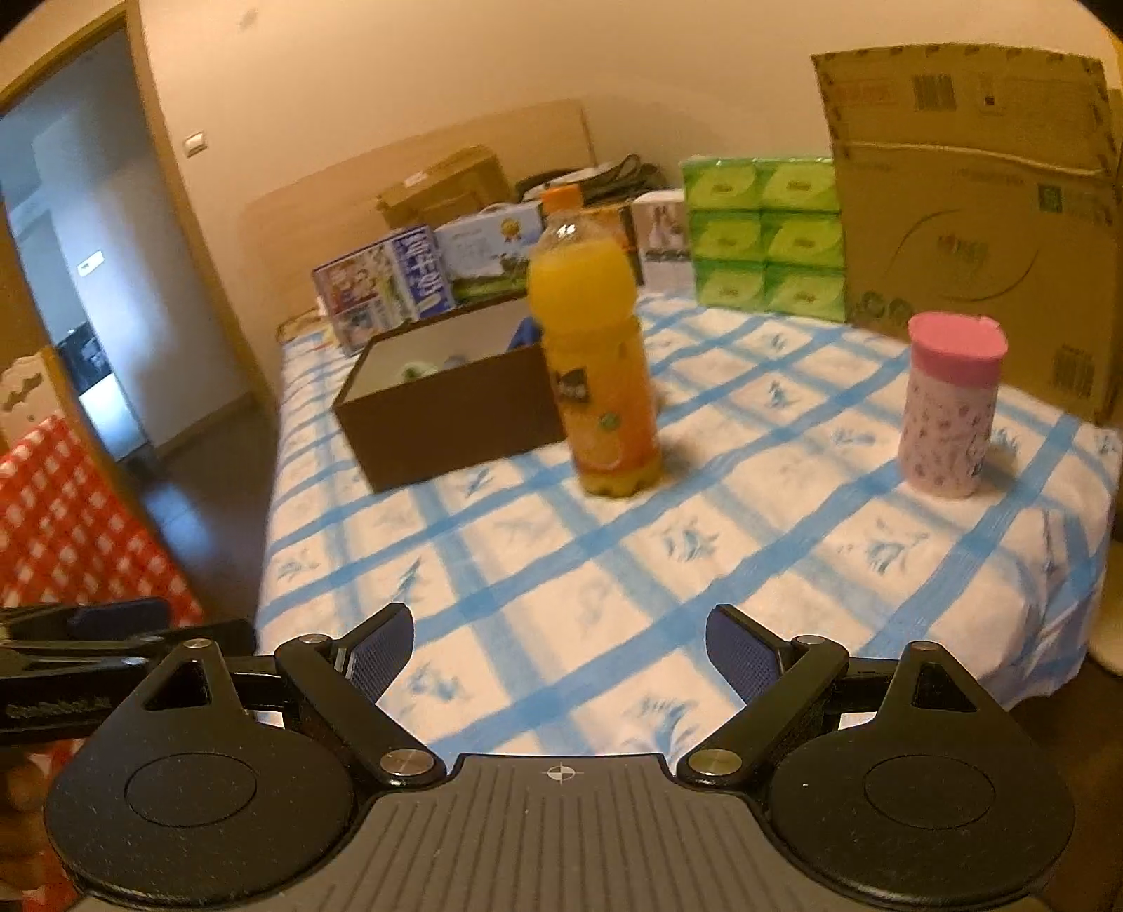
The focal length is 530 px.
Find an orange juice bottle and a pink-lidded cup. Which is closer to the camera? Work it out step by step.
Orange juice bottle: at (582, 286), depth ≈ 38.3 cm
Pink-lidded cup: at (957, 353), depth ≈ 29.7 cm
Compare the depths: 29.7 < 38.3
Closer to the camera: pink-lidded cup
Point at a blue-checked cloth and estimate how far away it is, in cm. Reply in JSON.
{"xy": [559, 606], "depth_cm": 39.3}
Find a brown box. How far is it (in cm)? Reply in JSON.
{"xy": [485, 410], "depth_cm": 54.6}
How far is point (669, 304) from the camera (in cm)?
86.4
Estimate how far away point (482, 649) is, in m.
0.374
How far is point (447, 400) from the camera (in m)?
0.535
